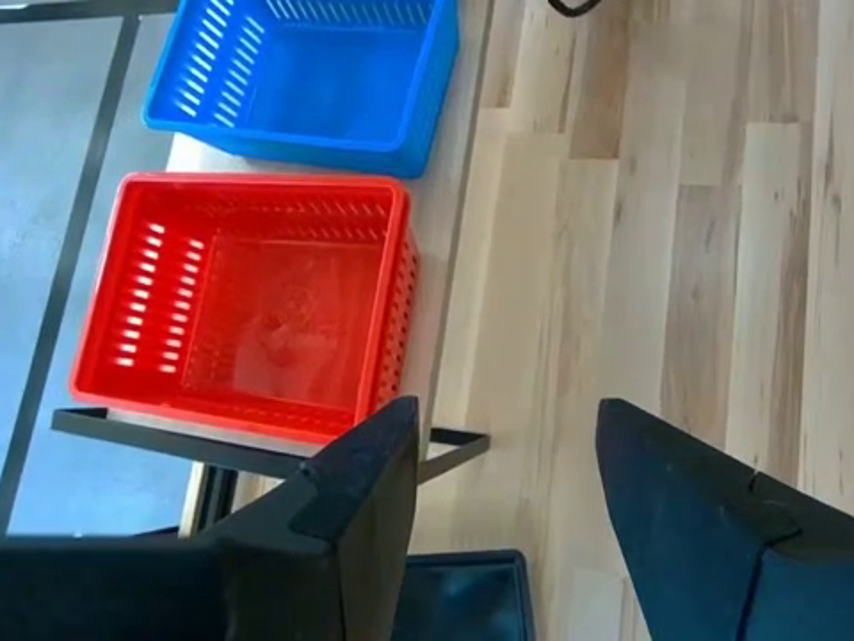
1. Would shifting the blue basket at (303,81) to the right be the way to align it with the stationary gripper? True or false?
true
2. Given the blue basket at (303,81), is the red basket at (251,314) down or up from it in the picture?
down
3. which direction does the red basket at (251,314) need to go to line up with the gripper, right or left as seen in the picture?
right
